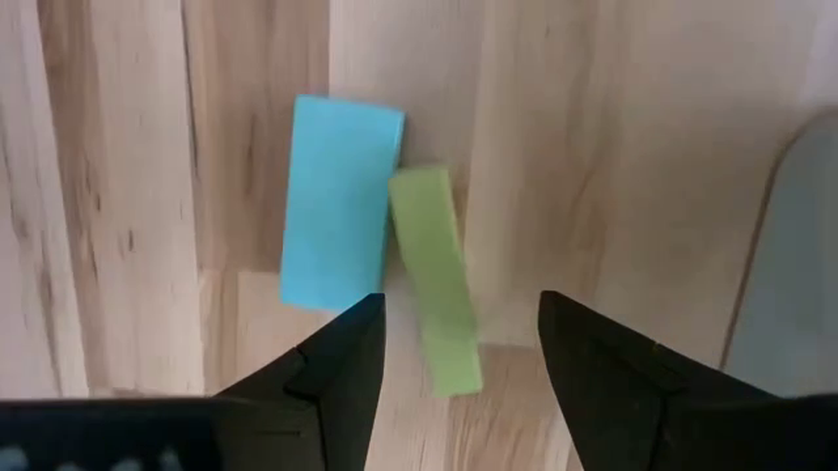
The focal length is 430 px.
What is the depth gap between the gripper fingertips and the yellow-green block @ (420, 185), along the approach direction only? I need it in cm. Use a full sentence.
Counting only the direction the gripper points, the yellow-green block @ (420, 185) is ahead of the jaw tips by 1.0 cm.

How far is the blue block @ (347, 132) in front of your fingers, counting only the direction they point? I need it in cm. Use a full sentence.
The remaining forward travel before the fingers are even with the blue block @ (347, 132) is 2.2 cm.

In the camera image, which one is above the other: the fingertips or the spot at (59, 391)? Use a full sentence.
In the camera image, the fingertips are above the spot at (59, 391).

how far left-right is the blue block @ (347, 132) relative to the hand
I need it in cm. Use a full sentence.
Lining my fingers up with the blue block @ (347, 132) takes a sideways move of 3.2 cm to the left.

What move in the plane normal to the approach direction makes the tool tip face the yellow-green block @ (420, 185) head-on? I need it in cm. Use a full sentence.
The end effector points straight at the yellow-green block @ (420, 185) after shifting 1.2 cm to the left and 3.0 cm up.

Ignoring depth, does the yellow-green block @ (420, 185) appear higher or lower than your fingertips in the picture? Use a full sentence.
The yellow-green block @ (420, 185) is higher in the picture.

